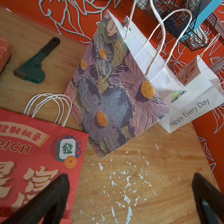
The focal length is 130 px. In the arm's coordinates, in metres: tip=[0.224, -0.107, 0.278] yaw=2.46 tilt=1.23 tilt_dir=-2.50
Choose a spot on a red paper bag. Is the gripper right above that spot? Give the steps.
Red paper bag: at (12, 155)
Where the gripper would land: (59, 203)
Offset right in the image ≈ -0.114 m
Offset up in the image ≈ 0.071 m
Image right, in the arm's axes = (cos(yaw), sin(yaw)) = (cos(2.46), sin(2.46)) = (-0.777, 0.630)
Image up, in the arm's axes = (-sin(yaw), cos(yaw)) = (-0.630, -0.777)
Move = offset right × image right + offset up × image up = -0.114 × (-0.777, 0.630) + 0.071 × (-0.630, -0.777) = (0.044, -0.127) m
New position = tip + move = (0.224, -0.107) + (0.044, -0.127) = (0.268, -0.234) m
Distance to move = √(0.044² + (-0.127)²) = 0.134 m
Lined up (within 0.02 m)? 0.134 ≥ 0.02, so no
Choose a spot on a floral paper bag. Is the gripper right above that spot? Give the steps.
Floral paper bag: at (113, 93)
Where the gripper would land: (59, 203)
Offset right in the image ≈ 0.015 m
Offset up in the image ≈ 0.163 m
Image right, in the arm's axes = (cos(yaw), sin(yaw)) = (cos(2.46), sin(2.46)) = (-0.777, 0.630)
Image up, in the arm's axes = (-sin(yaw), cos(yaw)) = (-0.630, -0.777)
Move = offset right × image right + offset up × image up = 0.015 × (-0.777, 0.630) + 0.163 × (-0.630, -0.777) = (-0.114, -0.117) m
New position = tip + move = (0.224, -0.107) + (-0.114, -0.117) = (0.110, -0.224) m
Distance to move = √((-0.114)² + (-0.117)²) = 0.163 m
Lined up (within 0.02 m)? 0.163 ≥ 0.02, so no
